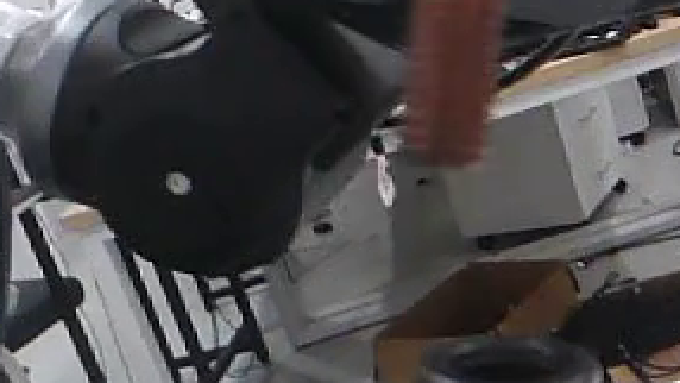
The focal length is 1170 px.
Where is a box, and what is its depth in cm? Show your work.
Pixel: (493, 298)
Edge pixels: (377, 367), (570, 269)
Apparent size = √((570 - 377)² + (367 - 269)²) = 216 px
Actual size ≈ 42.1 cm
Depth = focal length · actual size / apparent size = 1170 · 42.1 / 216 = 228.0 cm
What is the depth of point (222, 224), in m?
0.299
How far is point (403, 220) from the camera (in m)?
3.782
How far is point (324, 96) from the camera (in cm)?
28.6
